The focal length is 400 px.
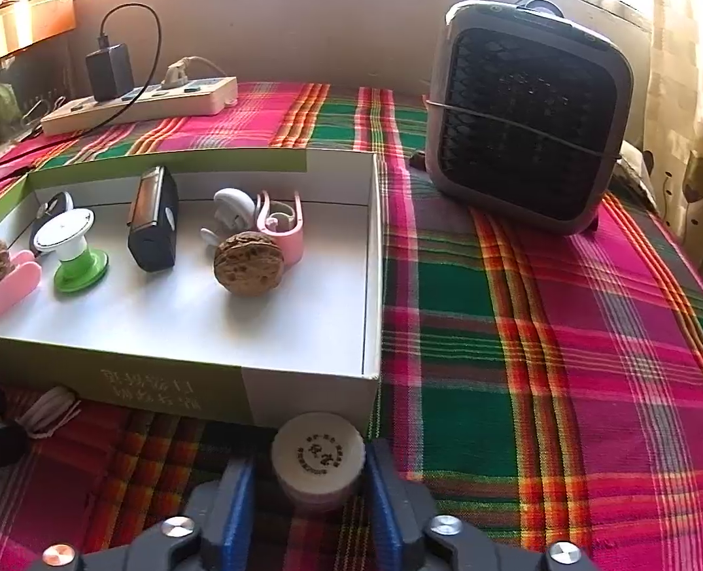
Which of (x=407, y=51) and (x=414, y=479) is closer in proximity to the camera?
(x=414, y=479)

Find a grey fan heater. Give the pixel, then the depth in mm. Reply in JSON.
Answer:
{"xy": [529, 120], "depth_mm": 193}

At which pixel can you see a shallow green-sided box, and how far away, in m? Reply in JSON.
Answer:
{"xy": [153, 391], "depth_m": 0.115}

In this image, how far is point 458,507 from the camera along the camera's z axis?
0.367ft

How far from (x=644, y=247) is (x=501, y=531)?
258 mm

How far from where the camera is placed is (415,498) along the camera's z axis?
0.087 metres

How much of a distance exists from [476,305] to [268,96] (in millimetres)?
363

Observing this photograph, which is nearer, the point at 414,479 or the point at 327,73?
the point at 414,479

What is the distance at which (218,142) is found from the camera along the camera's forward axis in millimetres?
299

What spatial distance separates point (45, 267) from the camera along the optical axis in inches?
7.20

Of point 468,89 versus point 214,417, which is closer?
point 214,417

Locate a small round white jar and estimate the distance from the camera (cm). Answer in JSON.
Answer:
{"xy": [318, 460], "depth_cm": 10.3}

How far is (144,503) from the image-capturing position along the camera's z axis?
0.336 ft

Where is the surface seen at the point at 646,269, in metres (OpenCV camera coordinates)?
(0.210, -0.021, 0.231)

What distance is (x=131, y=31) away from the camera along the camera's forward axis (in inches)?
18.50

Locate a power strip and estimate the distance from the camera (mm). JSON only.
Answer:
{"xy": [140, 103], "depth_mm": 363}

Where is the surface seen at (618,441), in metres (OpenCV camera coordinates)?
(0.114, 0.058, 0.132)

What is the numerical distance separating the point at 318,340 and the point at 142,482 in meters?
0.085

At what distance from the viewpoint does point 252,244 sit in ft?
0.530

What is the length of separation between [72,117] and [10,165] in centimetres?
9.4

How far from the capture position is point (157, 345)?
150mm
